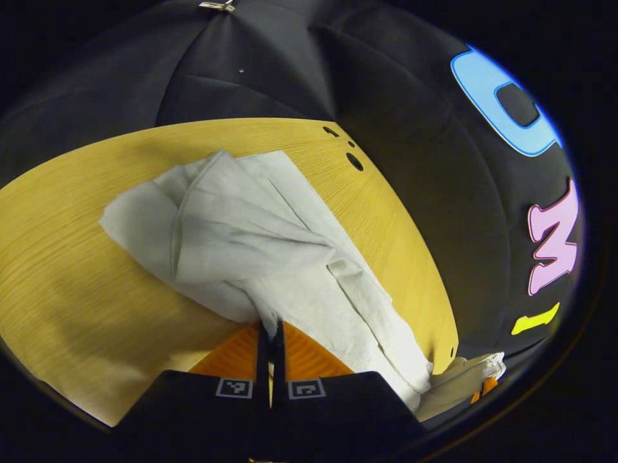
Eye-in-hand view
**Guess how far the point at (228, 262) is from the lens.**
Around 12.9 cm

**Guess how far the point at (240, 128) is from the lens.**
Around 22.3 cm

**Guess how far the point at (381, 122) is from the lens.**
Around 45.3 cm

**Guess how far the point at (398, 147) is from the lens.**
Around 47.7 cm

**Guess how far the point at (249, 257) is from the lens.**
Around 14.1 cm

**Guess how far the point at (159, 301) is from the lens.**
Around 9.6 cm

